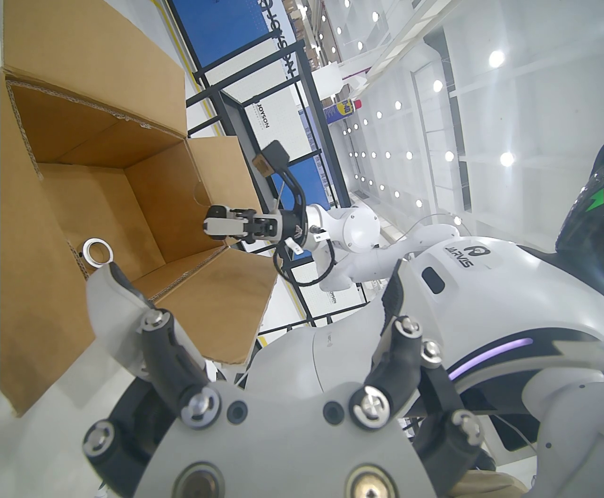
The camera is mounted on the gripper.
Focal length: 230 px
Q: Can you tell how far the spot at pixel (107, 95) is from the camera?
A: The estimated depth of the spot at pixel (107, 95) from the camera is 0.8ft.
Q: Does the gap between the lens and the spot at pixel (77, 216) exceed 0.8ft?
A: Yes.
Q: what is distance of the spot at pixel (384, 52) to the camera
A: From the lens, the spot at pixel (384, 52) is about 13.2ft away.
